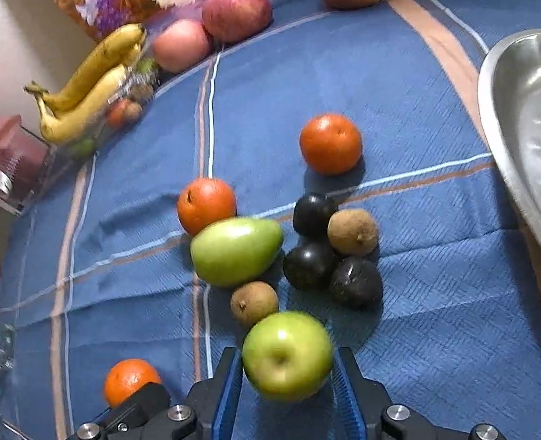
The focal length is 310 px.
the glossy green apple @ (287,355) distance from lens: 10.7 cm
closer: the surface at (364,202) or the surface at (298,73): the surface at (364,202)
the surface at (353,203)/the surface at (78,343) farther from lens: the surface at (78,343)
farther of the surface at (363,227) and the surface at (173,388): the surface at (173,388)
the surface at (57,385) distance from lens: 24.2 cm
